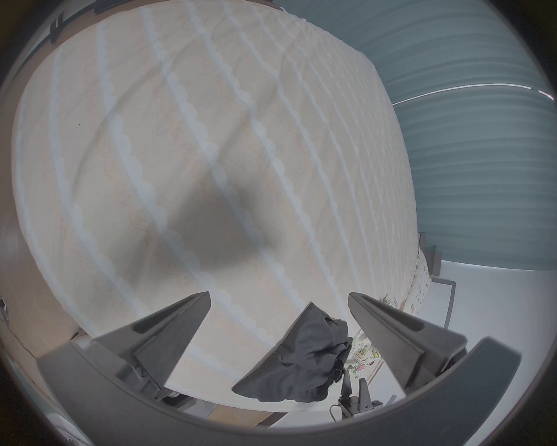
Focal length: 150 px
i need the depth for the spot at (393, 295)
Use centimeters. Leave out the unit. 60.7
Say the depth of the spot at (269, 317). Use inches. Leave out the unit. 7.8
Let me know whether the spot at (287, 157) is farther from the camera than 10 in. Nope.
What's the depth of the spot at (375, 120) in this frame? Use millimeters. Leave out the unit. 416
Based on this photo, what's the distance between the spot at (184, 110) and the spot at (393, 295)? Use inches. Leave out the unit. 38.7
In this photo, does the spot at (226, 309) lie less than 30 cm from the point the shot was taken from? Yep.
